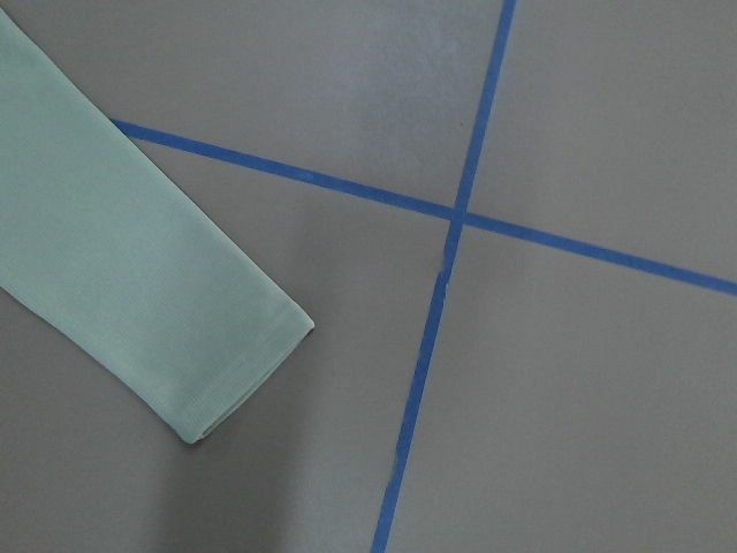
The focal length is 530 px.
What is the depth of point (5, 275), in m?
0.388
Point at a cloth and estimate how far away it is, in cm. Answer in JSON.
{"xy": [111, 254], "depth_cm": 39.3}
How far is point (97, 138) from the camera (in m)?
0.403
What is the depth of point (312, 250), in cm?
40.2
